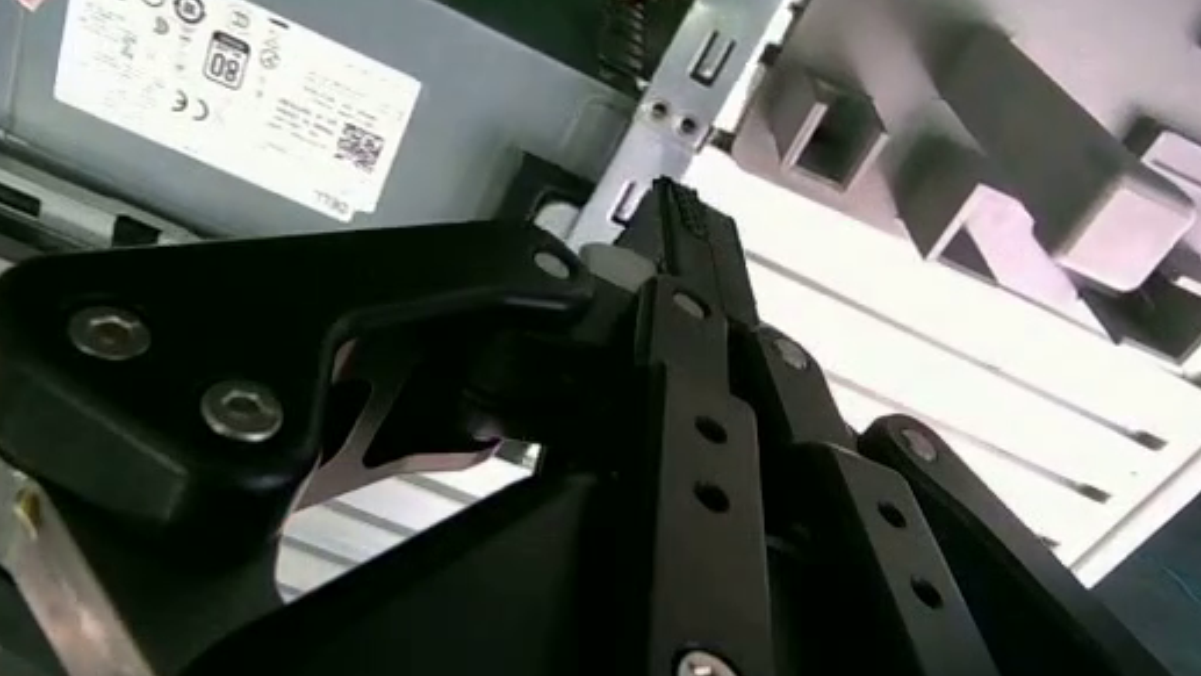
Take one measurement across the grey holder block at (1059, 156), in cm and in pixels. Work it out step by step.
Real span ~ 3.0 cm
Edge pixels: (1020, 201), (1093, 119)
Apparent span = sqrt((1093 - 1020)**2 + (201 - 119)**2) = 110 px
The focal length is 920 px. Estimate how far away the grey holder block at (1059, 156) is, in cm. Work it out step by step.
Distance from the camera = focal length * real span / apparent span = 920 * 3.0 / 110 = 25.1 cm
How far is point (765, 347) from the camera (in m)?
0.128
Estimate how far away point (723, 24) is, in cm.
18.6
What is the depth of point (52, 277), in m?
0.079
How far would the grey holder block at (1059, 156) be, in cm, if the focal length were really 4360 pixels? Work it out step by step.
Distance from the camera = focal length * real span / apparent span = 4360 * 3.0 / 110 = 118.9 cm
